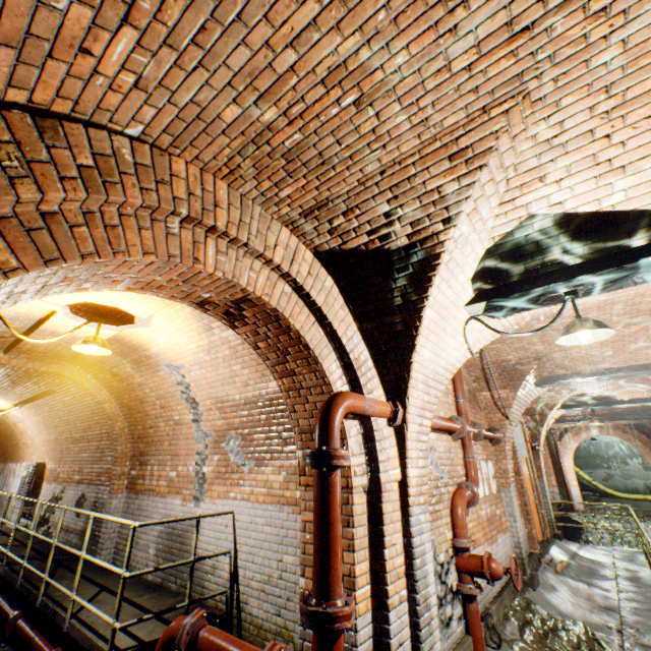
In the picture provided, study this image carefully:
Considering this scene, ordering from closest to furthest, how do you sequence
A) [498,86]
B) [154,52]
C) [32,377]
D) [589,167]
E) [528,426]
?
1. [154,52]
2. [498,86]
3. [589,167]
4. [32,377]
5. [528,426]

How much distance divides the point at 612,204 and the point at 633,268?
73 centimetres

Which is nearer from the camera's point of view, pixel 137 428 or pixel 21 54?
pixel 21 54

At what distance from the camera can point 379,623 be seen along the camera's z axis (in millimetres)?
2885

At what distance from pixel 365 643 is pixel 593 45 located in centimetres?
446

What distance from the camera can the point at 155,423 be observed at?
6.70 m

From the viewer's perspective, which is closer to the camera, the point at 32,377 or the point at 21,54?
the point at 21,54

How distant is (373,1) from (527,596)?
850cm

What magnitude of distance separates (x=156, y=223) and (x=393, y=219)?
6.04 ft

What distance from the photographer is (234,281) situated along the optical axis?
2555 millimetres

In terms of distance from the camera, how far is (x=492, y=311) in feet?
12.3

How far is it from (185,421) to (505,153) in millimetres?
6174

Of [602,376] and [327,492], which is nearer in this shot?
[327,492]

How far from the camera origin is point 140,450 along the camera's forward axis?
23.2 ft

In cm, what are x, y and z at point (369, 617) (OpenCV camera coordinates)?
(39, 258, 288)

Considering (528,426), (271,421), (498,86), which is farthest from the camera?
(528,426)

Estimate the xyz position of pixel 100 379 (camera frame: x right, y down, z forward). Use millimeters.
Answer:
(-4905, 1185, 7086)

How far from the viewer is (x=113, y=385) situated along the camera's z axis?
700 cm

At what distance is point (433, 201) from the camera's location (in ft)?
8.59

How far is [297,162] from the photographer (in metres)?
2.44

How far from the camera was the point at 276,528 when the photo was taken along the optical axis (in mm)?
4359

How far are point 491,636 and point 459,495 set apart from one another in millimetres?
1876

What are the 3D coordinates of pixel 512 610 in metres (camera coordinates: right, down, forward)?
(2.94, 4.49, 5.12)
